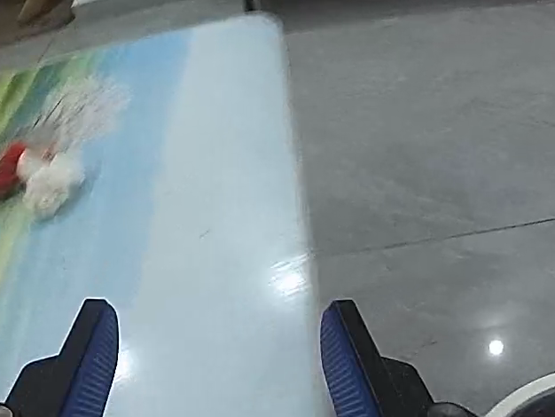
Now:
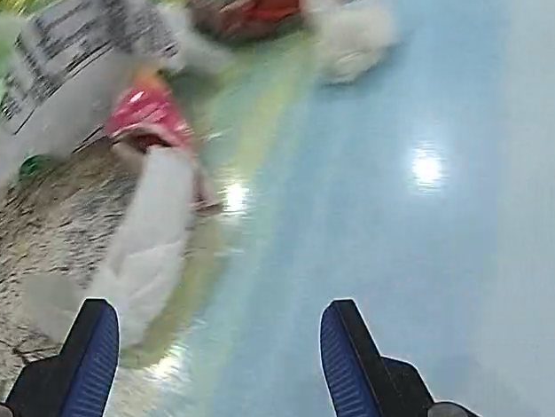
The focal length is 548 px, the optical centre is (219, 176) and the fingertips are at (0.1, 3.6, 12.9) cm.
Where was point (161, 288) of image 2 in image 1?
out of view
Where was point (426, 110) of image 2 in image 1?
[105, 218]
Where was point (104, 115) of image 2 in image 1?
out of view
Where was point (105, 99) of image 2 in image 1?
out of view
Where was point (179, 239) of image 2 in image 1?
out of view
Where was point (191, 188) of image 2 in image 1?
out of view
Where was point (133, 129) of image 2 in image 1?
out of view
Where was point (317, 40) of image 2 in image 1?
[27, 192]
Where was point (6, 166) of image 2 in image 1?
out of view
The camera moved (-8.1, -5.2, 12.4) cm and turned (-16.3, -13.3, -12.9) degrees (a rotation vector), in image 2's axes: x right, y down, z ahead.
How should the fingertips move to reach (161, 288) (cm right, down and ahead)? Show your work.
Match in image 1: out of view, so can't triangulate
Depth by eye ≈ 19.4 cm
Right of the camera = (x − centre x) × depth ÷ focal length = (161 − 219) × 19.4 ÷ 548 = -2.1 cm
Down from the camera = (y − centre y) × depth ÷ focal length = (288 − 176) × 19.4 ÷ 548 = 4.0 cm
From the fingertips = (right, down, depth) − fingertips = (-2.1, 4.0, 19.4) − (0.1, 3.6, 12.9) = (-2.2, 0.4, 6.5) cm
Would the fingertips close on that exact spot? no
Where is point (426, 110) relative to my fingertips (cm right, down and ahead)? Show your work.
Match in image 1: (105, 218)
Lens distortion: too large to triangulate
Depth by eye ≈ 22.9 cm
Right of the camera ≈ 9.1 cm
Down from the camera ≈ -2.9 cm
From the fingertips = (right, down, depth) − fingertips = (9.1, -2.9, 22.9) − (0.1, 3.6, 12.9) = (9.0, -6.5, 10.0) cm
Would the fingertips close on that exact spot? no
